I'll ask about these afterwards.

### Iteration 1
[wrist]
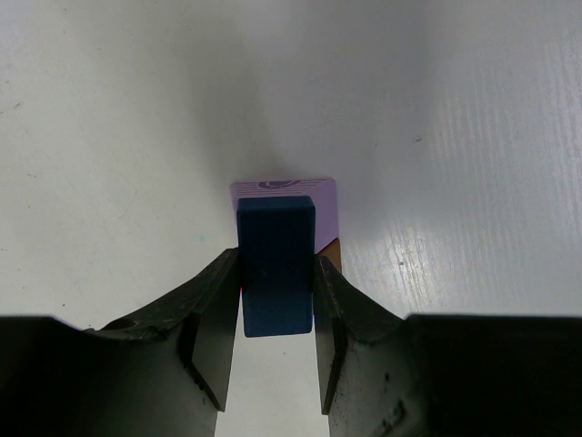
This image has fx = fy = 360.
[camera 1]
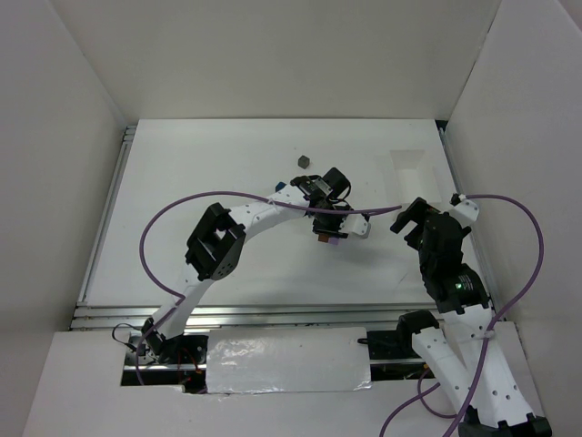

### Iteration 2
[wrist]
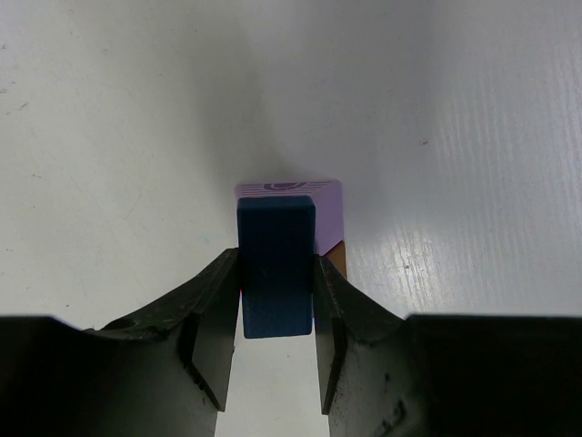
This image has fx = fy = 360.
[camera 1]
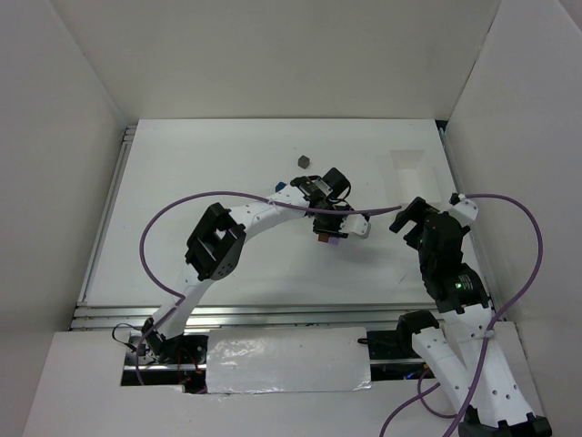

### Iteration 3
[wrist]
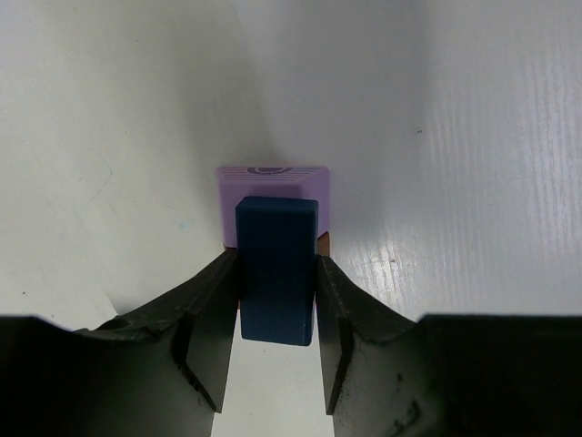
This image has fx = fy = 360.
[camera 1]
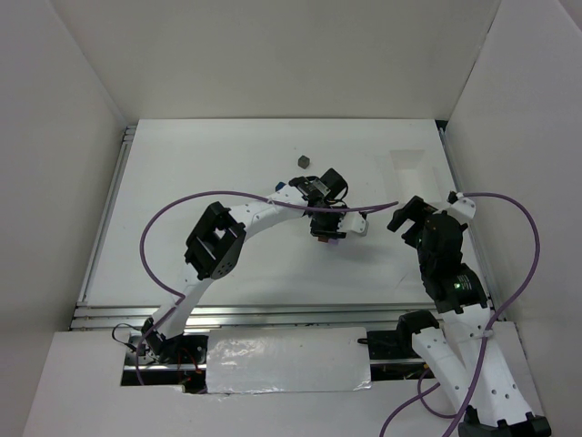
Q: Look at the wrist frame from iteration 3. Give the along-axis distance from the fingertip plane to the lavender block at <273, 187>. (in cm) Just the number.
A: 1.8
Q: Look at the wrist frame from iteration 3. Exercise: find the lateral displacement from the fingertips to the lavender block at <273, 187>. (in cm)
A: left by 0.1
